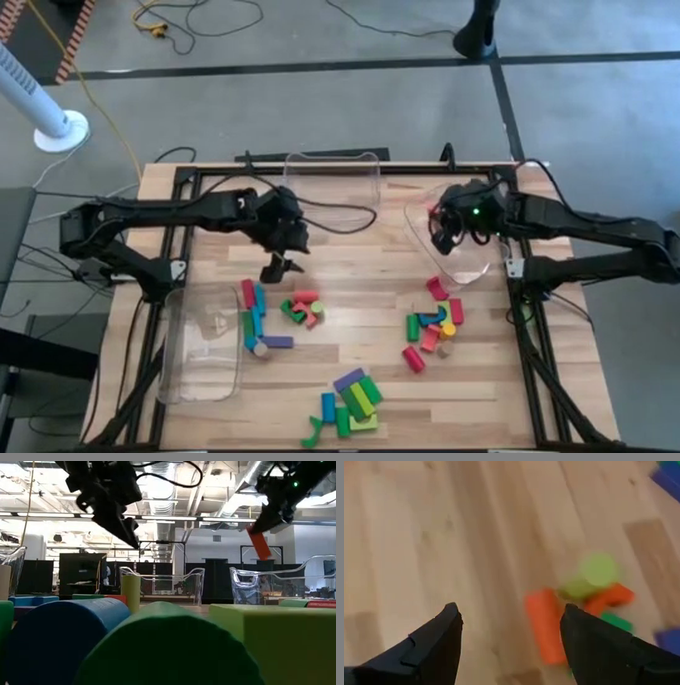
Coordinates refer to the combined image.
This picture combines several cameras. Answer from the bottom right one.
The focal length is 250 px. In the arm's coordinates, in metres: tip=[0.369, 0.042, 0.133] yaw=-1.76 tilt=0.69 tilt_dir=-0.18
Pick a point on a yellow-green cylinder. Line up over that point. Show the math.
Yellow-green cylinder: pixel (597, 570)
Where the gripper would land: (500, 641)
Offset right in the picture: about 0.074 m
Offset up in the picture: about 0.048 m
Picture right, in the arm's axes = (cos(yaw), sin(yaw)) = (cos(-1.76), sin(-1.76)) = (-0.188, -0.982)
Picture up, in the arm's axes = (-sin(yaw), cos(yaw)) = (0.982, -0.188)
Move = offset right * picture right + offset up * picture up = 0.074 * (-0.188, -0.982) + 0.048 * (0.982, -0.188) = (0.033, -0.082) m
Target = tip + move = (0.369, 0.042) + (0.033, -0.082) = (0.402, -0.040) m
Distance to move = sqrt(0.033^2 + (-0.082)^2) = 0.088 m
Lined up before the move (within 0.02 m)? 0.088 >= 0.02, so no
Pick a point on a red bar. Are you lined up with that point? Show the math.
Red bar: pixel (545, 627)
Where the gripper would land: (500, 641)
Offset right in the picture: about 0.038 m
Offset up in the picture: about 0.009 m
Picture right, in the arm's axes = (cos(yaw), sin(yaw)) = (cos(-1.76), sin(-1.76)) = (-0.188, -0.982)
Picture up, in the arm's axes = (-sin(yaw), cos(yaw)) = (0.982, -0.188)
Move = offset right * picture right + offset up * picture up = 0.038 * (-0.188, -0.982) + 0.009 * (0.982, -0.188) = (0.002, -0.039) m
Target = tip + move = (0.369, 0.042) + (0.002, -0.039) = (0.371, 0.003) m
Distance to move = sqrt(0.002^2 + (-0.039)^2) = 0.039 m
Lined up (within 0.02 m)? 0.039 >= 0.02, so no
